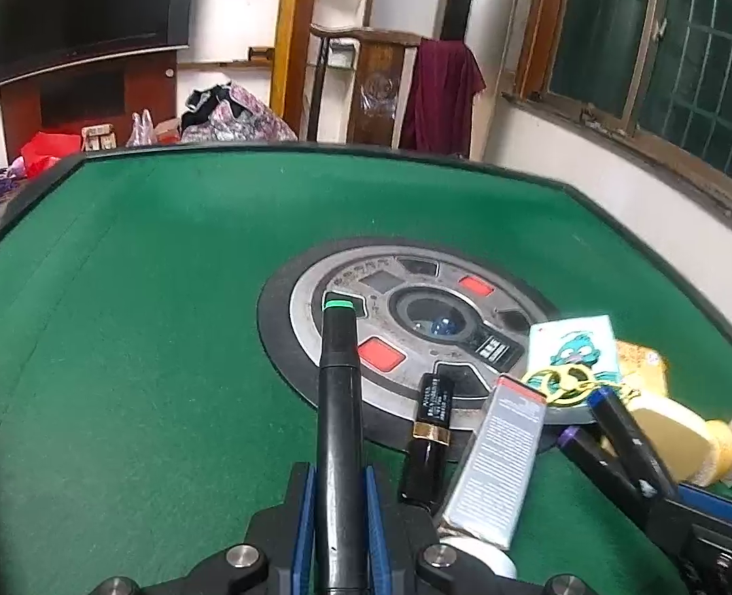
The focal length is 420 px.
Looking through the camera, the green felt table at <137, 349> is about 8.4 in away.
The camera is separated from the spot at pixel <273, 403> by 7.8 in.
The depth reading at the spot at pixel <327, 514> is 4.0 in.
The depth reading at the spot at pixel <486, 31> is 62.7 in.
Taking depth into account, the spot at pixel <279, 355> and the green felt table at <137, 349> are 3.3 in apart.
